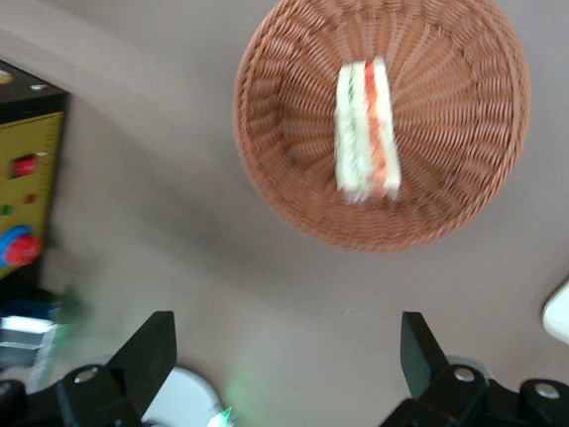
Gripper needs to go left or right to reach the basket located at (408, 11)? right
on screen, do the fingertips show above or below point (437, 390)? above
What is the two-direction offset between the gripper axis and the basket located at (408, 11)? right by 103 millimeters, up by 197 millimeters
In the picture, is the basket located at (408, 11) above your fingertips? yes
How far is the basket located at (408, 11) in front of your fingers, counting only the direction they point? 257 millimeters
